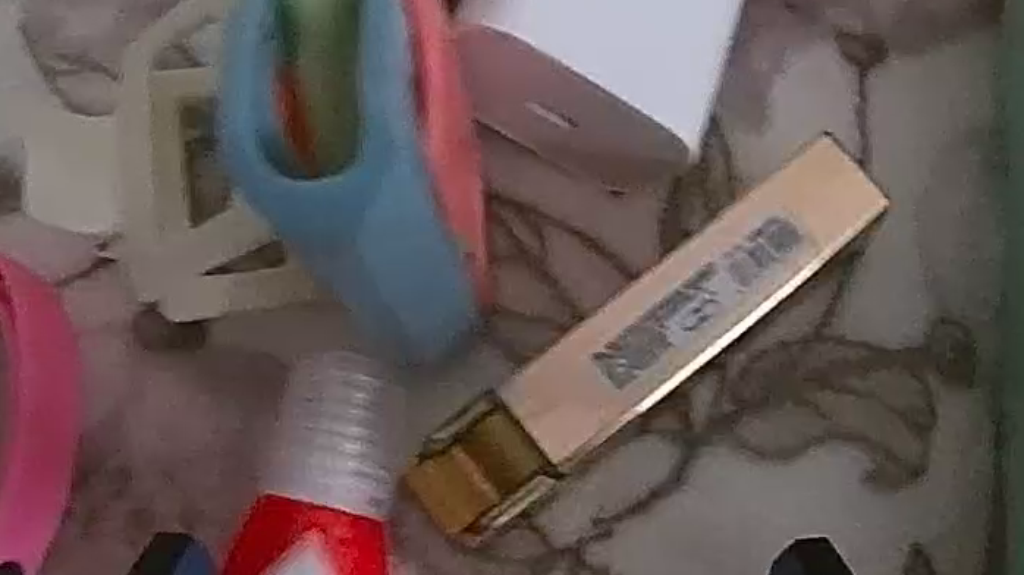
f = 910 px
If this photo were printed on thin paper and viewed from the printed side, on which side would the pink wristband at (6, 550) be: right or left? Answer: Left.
Hooking the pink wristband and towing it rightward across the picture would take it which way, away from the centre or toward the centre? Answer: Toward the centre.
